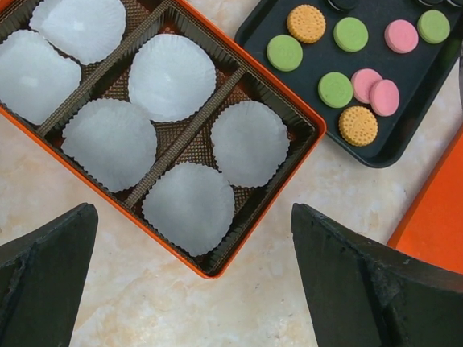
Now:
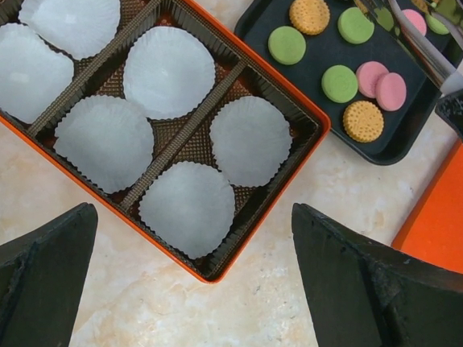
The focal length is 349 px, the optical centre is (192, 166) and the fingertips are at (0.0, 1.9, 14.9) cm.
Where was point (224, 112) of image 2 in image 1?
[224, 115]
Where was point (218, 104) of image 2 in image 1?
[219, 108]
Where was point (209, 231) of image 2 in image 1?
[209, 230]
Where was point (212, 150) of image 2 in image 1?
[213, 151]
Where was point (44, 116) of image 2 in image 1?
[53, 117]
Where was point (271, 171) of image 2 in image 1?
[269, 172]
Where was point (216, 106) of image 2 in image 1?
[216, 110]
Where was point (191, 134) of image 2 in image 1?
[193, 136]
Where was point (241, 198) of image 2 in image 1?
[241, 198]
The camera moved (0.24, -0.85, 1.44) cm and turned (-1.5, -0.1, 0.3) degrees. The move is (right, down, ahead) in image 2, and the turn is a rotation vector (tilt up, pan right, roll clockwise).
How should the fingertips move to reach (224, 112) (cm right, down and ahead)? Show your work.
Match in image 1: (224, 115)
Lens distortion: small
Without the rotation = (224, 115) rotated by (1.5, 0.1, -0.3) degrees = (224, 105)
Shift in y = 105 − 112 = -7 px, too small to triangulate
Depth ≈ 35.7 cm
Right of the camera = (x − centre x) × depth / focal length = (224 − 192) × 35.7 / 349 = 3.3 cm
Down from the camera = (y − centre y) × depth / focal length = (112 − 166) × 35.7 / 349 = -5.5 cm
Offset = (right, down, depth) − fingertips = (3.3, -5.5, 35.7) − (0.0, 1.9, 14.9) = (3.3, -7.4, 20.8) cm
Between the fingers? no
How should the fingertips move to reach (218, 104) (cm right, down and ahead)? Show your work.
Match in image 1: (219, 108)
Lens distortion: small
Without the rotation = (219, 108) rotated by (1.5, 0.1, -0.3) degrees = (219, 98)
Shift in y = 98 − 104 = -6 px, too small to triangulate
Depth ≈ 36.8 cm
Right of the camera = (x − centre x) × depth / focal length = (218 − 192) × 36.8 / 349 = 2.7 cm
Down from the camera = (y − centre y) × depth / focal length = (104 − 166) × 36.8 / 349 = -6.5 cm
Offset = (right, down, depth) − fingertips = (2.7, -6.5, 36.8) − (0.0, 1.9, 14.9) = (2.7, -8.4, 21.9) cm
Between the fingers? no
